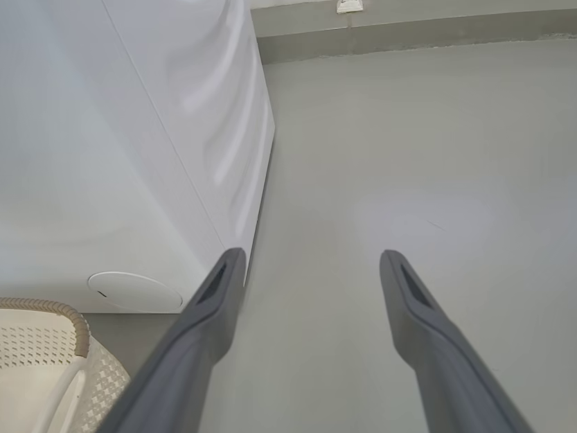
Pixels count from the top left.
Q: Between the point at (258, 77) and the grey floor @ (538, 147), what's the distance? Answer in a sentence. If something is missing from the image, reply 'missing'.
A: In the real scene, the point at (258, 77) and the grey floor @ (538, 147) are separated by 48.2 cm, point to point.
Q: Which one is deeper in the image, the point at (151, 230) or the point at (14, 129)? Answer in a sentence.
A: Given the point at (14, 129) and the point at (151, 230), the farther one from the lens is the point at (151, 230).
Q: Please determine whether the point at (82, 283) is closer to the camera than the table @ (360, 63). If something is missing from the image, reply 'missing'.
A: missing
